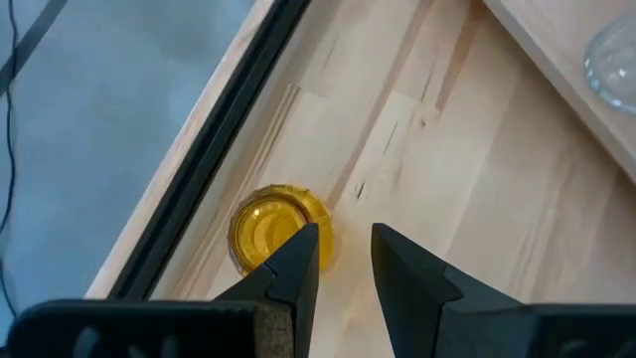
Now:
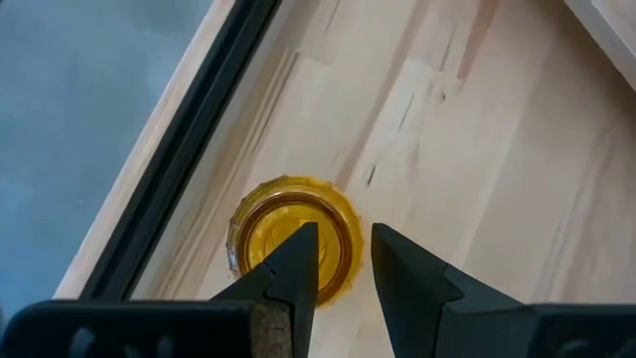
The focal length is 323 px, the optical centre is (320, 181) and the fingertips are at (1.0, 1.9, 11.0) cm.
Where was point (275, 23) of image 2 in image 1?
[281, 62]
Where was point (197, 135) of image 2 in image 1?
[213, 155]
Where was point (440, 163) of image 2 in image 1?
[421, 181]
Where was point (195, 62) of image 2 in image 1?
[215, 93]
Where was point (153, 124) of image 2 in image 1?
[178, 144]
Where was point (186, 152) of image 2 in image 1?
[204, 169]
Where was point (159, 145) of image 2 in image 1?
[182, 163]
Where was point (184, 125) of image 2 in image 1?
[203, 147]
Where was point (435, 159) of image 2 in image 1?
[417, 177]
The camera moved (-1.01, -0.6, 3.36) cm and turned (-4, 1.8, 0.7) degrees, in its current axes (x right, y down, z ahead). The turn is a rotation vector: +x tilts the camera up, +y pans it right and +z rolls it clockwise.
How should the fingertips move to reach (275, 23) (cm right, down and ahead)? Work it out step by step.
In image 1: (281, 62)
Lens distortion: small
Corrected for the turn = (281, 62) rotated by (4, -1.8, -0.7) degrees = (268, 36)
Disparity in y = 36 − 23 = 13 px
Pixels from centre = 36 − 181 = -145 px
Depth = (focal length × move down − pixels from centre × move ahead) / disparity = (323 × (-0.6) − (-145) × 3.36) / 13 = (-193.8 − (-487.2)) / 13 = 293.4 / 13 = 22.6 cm
Right of the camera = (x − centre x) × depth / focal length = (275 − 320) × 22.6 / 323 = -3.1 cm
Down from the camera = (y − centre y) × depth / focal length = (23 − 181) × 22.6 / 323 = -11.1 cm
Offset = (right, down, depth) − fingertips = (-3.1, -11.1, 22.6) − (1.0, 1.9, 11.0) = (-4.1, -13.0, 11.6) cm
Between the fingers? no
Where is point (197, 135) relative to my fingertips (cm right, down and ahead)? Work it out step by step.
In image 1: (213, 155)
Lens distortion: small
Corrected for the turn = (213, 155) rotated by (4, -1.8, -0.7) degrees = (200, 133)
Disparity in x = 200 − 197 = 3 px, too small to triangulate
Estimated depth ≈ 19.6 cm
Right of the camera = (x − centre x) × depth / focal length = (197 − 320) × 19.6 / 323 = -7.5 cm
Down from the camera = (y − centre y) × depth / focal length = (135 − 181) × 19.6 / 323 = -2.8 cm
Offset = (right, down, depth) − fingertips = (-7.5, -2.8, 19.6) − (1.0, 1.9, 11.0) = (-8.5, -4.7, 8.6) cm
Between the fingers? no
